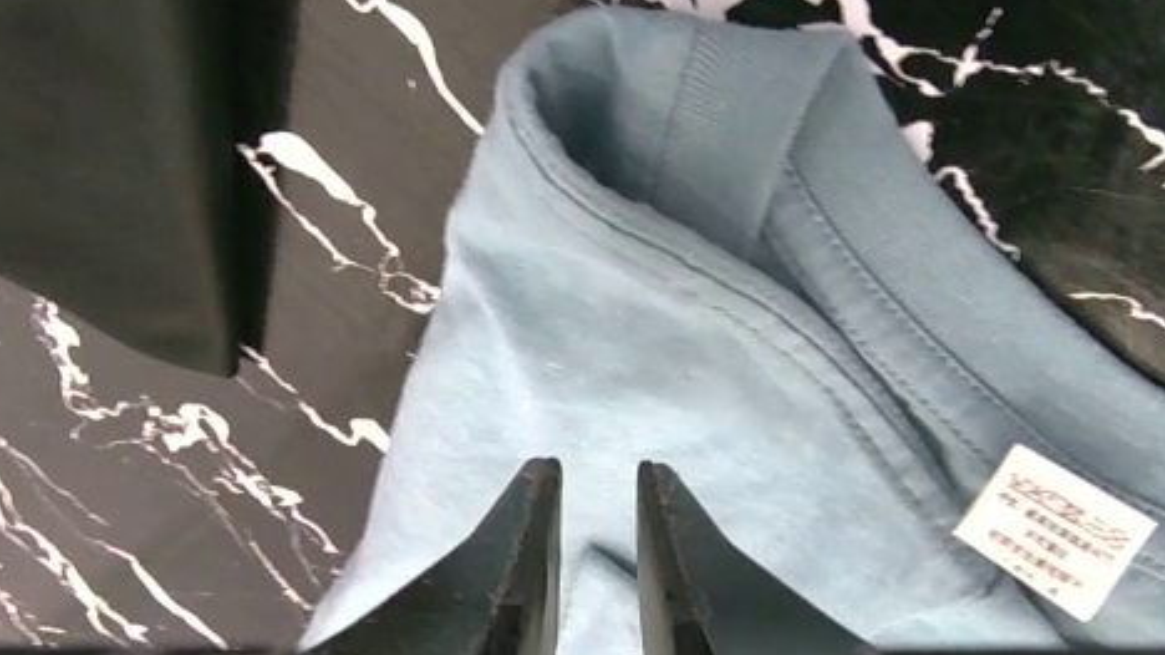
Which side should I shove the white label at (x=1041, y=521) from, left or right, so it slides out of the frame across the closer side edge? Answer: Left
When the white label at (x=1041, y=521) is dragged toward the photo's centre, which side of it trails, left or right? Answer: Right
